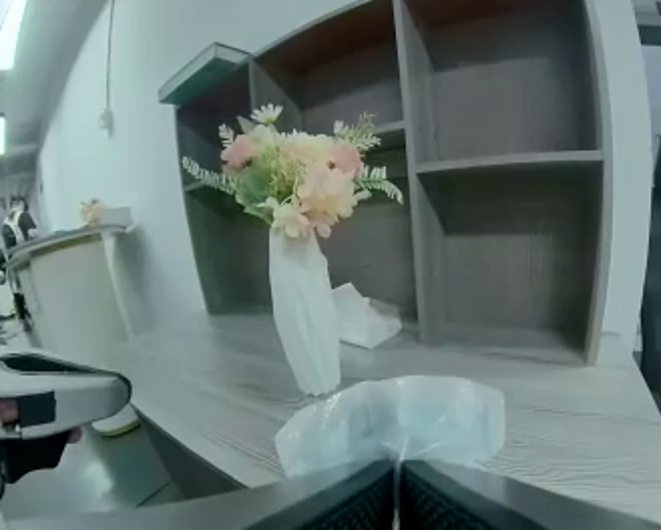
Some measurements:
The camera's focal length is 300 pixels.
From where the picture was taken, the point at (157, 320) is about 144.3cm away.
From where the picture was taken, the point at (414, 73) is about 41.6cm away.
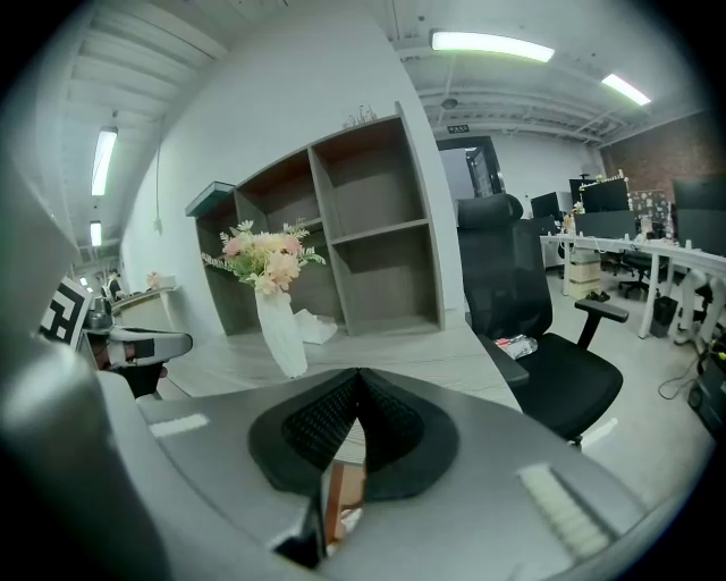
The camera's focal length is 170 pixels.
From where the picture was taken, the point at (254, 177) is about 45.8cm away.
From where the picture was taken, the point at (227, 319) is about 68.9cm away.
